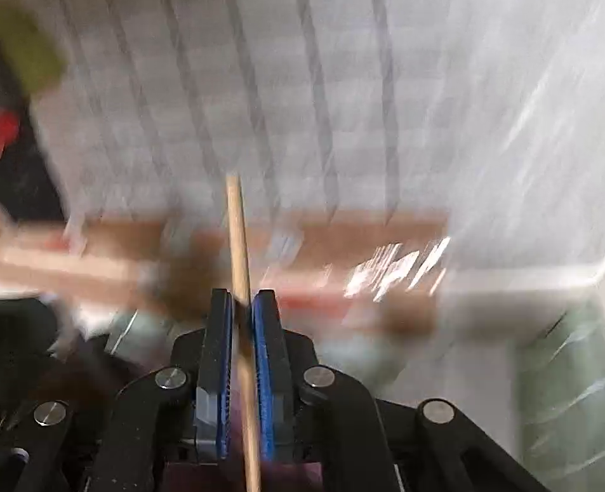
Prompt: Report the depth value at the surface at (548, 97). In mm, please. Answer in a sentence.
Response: Measured from the camera, the surface at (548, 97) is 189mm away.

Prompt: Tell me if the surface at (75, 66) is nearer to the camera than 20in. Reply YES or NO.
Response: YES

